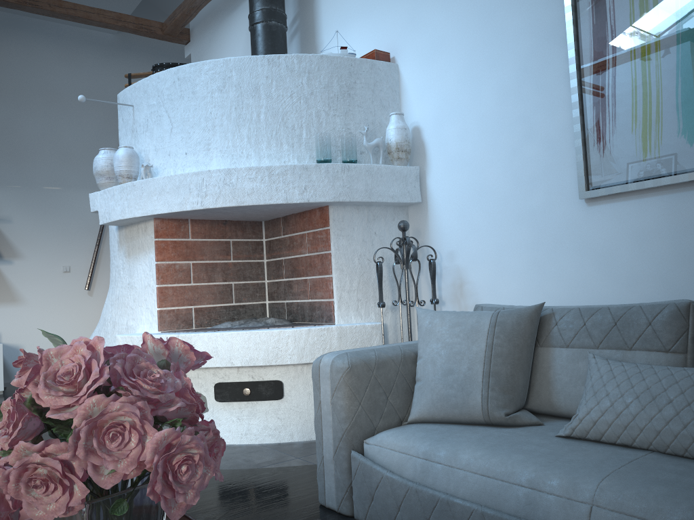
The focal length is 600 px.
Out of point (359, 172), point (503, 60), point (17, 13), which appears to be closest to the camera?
point (503, 60)

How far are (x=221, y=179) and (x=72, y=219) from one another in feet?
14.7

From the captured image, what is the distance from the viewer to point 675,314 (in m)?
1.95

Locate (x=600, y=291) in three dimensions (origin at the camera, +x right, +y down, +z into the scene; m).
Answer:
(1.19, 0.15, 2.81)

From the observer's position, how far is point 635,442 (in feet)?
5.77

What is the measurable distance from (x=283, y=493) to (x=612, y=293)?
1.73m

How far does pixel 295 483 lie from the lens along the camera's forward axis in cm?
271

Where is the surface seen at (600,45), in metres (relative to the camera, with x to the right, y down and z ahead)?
(1.16, -0.99, 2.76)

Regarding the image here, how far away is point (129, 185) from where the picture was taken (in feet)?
12.1

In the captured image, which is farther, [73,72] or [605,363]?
[73,72]

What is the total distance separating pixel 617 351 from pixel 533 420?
14.6 inches

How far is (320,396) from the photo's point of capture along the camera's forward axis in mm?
2378

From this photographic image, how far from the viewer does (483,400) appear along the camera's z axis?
214cm

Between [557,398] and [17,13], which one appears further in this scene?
[17,13]

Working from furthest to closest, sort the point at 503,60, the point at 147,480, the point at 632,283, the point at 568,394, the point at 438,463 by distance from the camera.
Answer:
1. the point at 503,60
2. the point at 632,283
3. the point at 568,394
4. the point at 438,463
5. the point at 147,480

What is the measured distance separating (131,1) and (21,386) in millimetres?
7248

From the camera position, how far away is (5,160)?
22.1 feet

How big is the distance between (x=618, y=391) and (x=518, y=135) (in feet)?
5.57

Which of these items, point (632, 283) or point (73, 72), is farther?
point (73, 72)

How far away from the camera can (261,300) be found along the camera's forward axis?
13.6ft

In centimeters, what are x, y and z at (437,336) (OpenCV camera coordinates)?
(35, 30, 236)

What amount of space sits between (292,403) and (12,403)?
3026 mm

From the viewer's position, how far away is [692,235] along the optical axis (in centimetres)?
248
